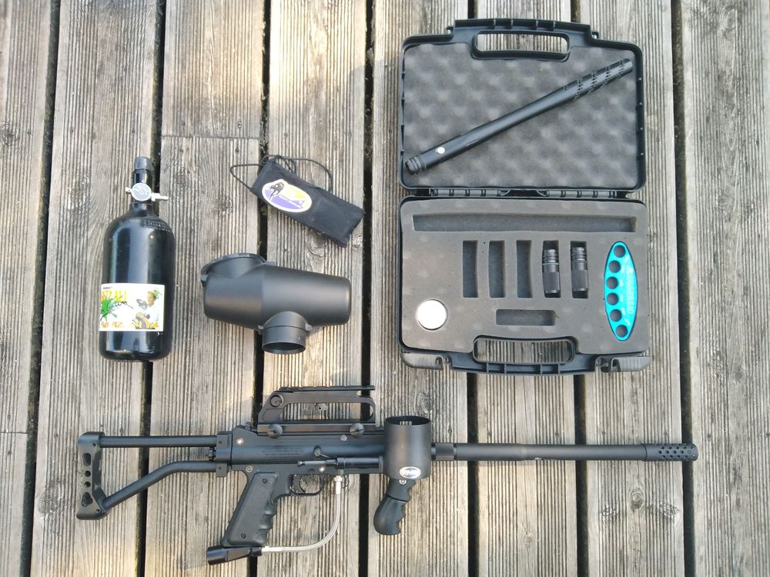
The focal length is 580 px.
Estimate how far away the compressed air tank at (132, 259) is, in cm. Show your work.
Edges: (143, 157), (133, 361)
Actual size ≈ 27.6 cm
Apparent size = √((143 - 133)² + (361 - 157)²) = 204 px
Distance from the camera = focal length · actual size / apparent size = 580 · 27.6 / 204 = 78.5 cm
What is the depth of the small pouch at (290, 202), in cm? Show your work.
Edges: (233, 165), (353, 233)
Actual size ≈ 19.8 cm
Apparent size = √((353 - 233)² + (233 - 165)²) = 138 px
Distance from the camera = focal length · actual size / apparent size = 580 · 19.8 / 138 = 83.2 cm
